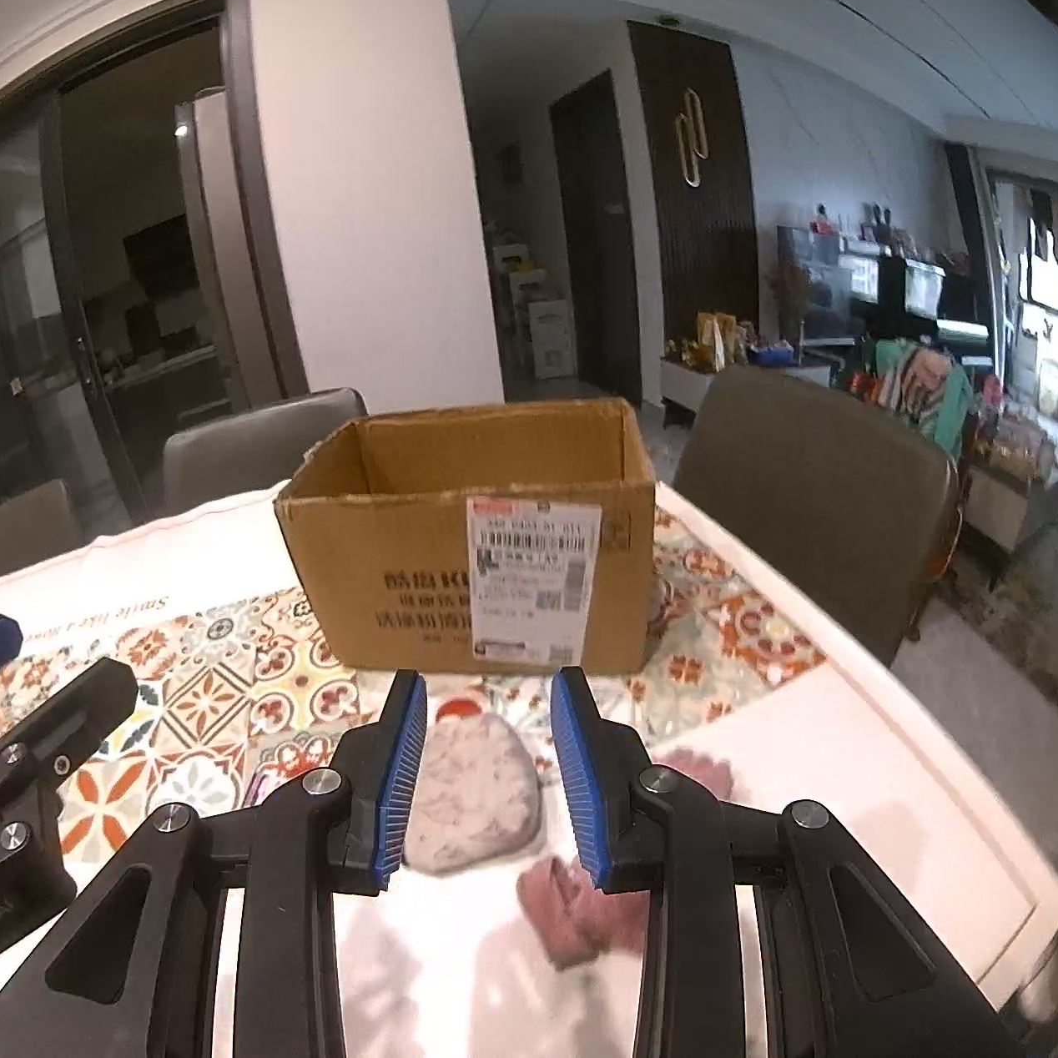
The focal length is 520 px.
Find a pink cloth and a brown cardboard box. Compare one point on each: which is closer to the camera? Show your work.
Pink cloth: at (578, 924), depth: about 18.3 cm
Brown cardboard box: at (384, 510), depth: about 29.2 cm
Compare the depths: 18.3 < 29.2
Answer: pink cloth
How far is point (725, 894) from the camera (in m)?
0.052
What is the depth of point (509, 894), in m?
0.227
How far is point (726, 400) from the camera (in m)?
0.565
